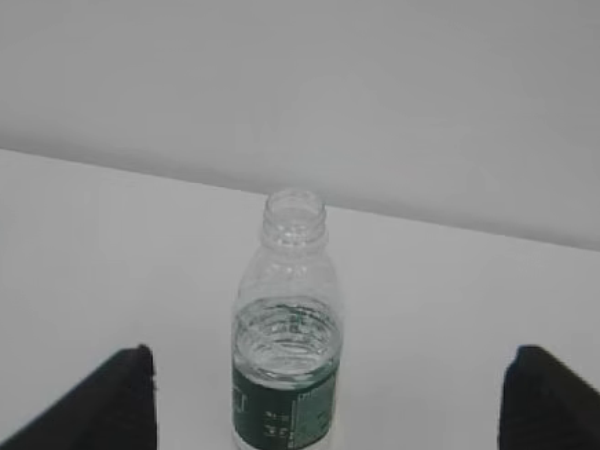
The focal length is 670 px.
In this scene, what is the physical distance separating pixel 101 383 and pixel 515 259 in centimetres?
51.6

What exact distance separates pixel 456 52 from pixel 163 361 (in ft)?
1.041

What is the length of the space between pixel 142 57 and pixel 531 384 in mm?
540

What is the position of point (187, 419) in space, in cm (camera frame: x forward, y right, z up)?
(42.5, -7.0, -12.1)

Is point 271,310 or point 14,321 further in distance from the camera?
point 14,321

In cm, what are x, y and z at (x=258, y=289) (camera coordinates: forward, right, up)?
(33.4, -2.1, -3.2)

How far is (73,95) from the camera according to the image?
629 millimetres

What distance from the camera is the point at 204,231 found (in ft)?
1.895

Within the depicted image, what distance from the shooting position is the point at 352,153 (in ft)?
1.968

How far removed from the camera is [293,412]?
0.356 meters

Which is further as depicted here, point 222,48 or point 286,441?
point 222,48

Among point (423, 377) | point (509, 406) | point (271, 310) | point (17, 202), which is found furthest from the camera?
point (17, 202)

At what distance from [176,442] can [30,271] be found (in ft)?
0.645

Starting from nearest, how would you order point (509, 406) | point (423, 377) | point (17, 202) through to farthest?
point (509, 406) < point (423, 377) < point (17, 202)

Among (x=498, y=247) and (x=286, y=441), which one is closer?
(x=286, y=441)

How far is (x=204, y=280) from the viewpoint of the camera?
0.529 metres

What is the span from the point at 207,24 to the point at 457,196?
262 mm

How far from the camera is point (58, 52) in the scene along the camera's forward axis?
1.981 ft

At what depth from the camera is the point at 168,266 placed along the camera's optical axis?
0.540m

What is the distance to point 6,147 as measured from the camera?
0.684 metres

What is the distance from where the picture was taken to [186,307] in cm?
50.3

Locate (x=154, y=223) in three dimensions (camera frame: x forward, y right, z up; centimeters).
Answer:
(58.2, -12.3, 0.1)

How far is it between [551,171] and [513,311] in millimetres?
132
